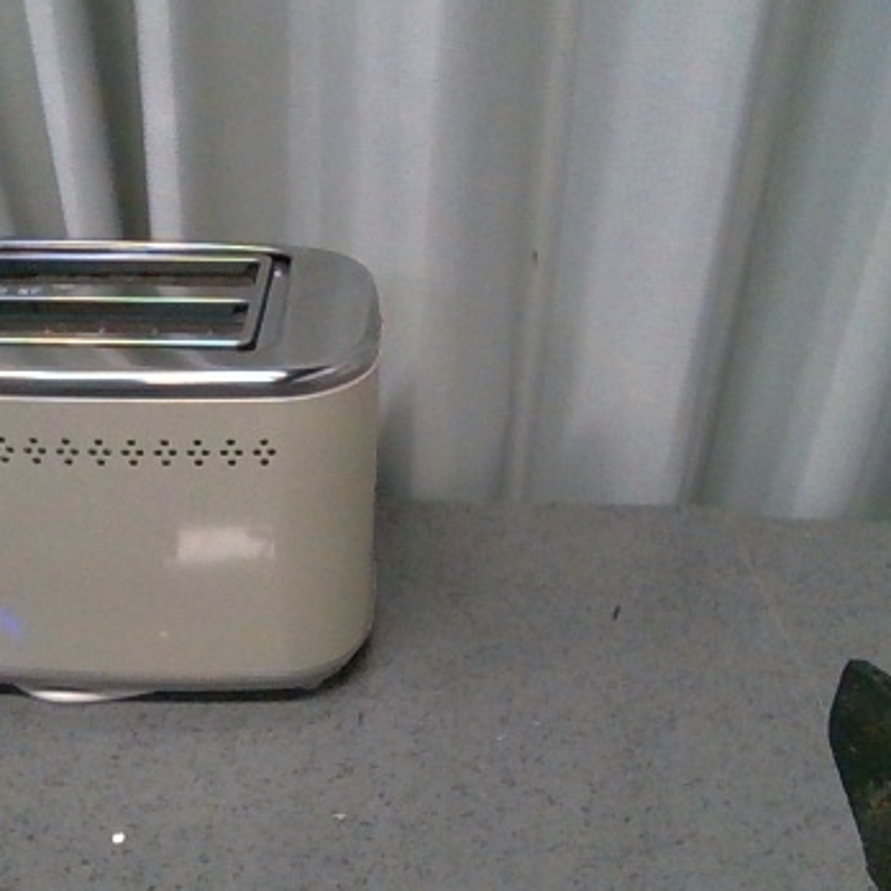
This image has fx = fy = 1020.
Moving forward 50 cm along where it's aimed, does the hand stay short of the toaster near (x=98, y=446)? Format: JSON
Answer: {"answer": false}
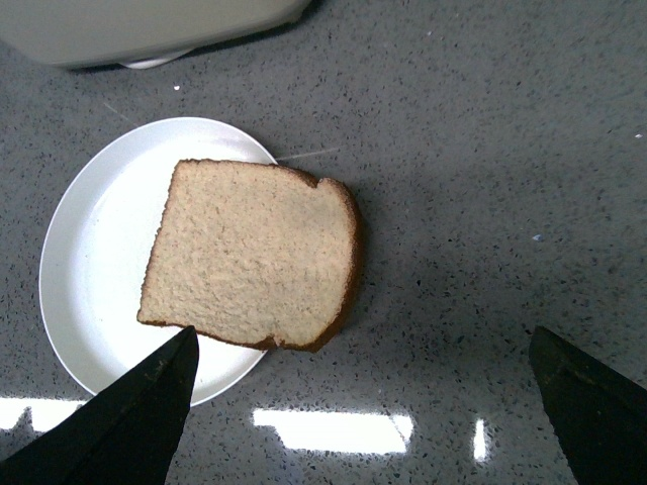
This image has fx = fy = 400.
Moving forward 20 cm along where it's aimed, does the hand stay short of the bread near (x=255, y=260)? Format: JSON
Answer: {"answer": false}
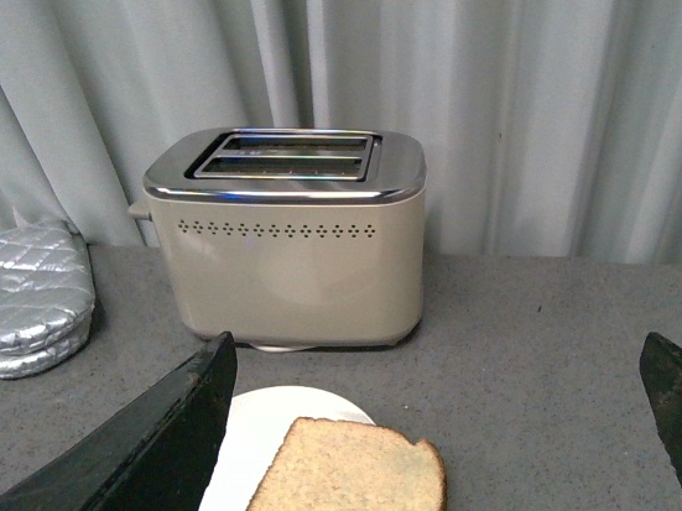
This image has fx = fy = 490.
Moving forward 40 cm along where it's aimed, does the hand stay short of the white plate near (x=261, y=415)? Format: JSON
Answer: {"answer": false}
